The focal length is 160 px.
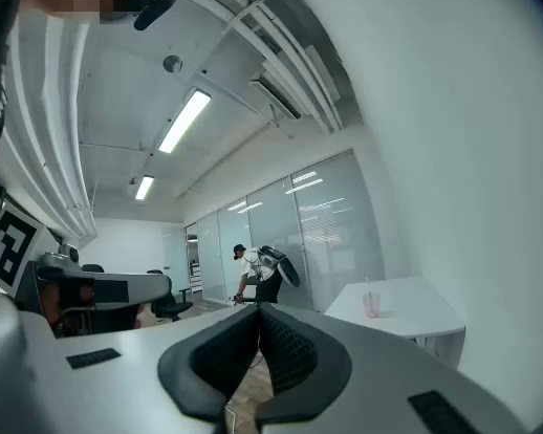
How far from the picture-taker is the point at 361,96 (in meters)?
1.289

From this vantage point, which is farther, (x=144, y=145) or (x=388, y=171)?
(x=144, y=145)

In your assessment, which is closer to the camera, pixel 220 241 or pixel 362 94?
pixel 362 94

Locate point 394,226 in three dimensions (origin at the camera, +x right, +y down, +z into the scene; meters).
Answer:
(1.515, 0.102, 1.693)

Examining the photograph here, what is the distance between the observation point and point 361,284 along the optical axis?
1.112 m

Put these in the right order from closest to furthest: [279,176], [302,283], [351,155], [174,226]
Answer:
[351,155] < [302,283] < [279,176] < [174,226]

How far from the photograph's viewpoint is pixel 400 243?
162.7 centimetres

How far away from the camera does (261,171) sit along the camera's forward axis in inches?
121.65

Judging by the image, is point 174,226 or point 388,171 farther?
point 174,226

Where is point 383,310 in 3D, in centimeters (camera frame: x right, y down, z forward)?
(54.3, 43.8, 60.4)

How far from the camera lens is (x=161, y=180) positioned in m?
3.784

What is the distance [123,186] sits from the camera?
328.3cm

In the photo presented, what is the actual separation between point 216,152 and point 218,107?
1.159 m

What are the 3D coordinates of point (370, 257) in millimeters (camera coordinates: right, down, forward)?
(1299, 509, 1860)

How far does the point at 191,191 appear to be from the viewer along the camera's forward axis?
4.901 meters

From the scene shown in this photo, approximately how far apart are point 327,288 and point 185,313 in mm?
2882

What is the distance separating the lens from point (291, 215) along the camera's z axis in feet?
8.631

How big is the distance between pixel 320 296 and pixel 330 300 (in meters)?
0.172

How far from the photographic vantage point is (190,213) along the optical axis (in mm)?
4830

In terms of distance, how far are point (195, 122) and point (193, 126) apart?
0.114 metres

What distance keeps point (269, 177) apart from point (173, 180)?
9.722 ft

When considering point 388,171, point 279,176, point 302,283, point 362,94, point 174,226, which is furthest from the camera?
point 174,226

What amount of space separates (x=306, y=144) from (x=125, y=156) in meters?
3.564
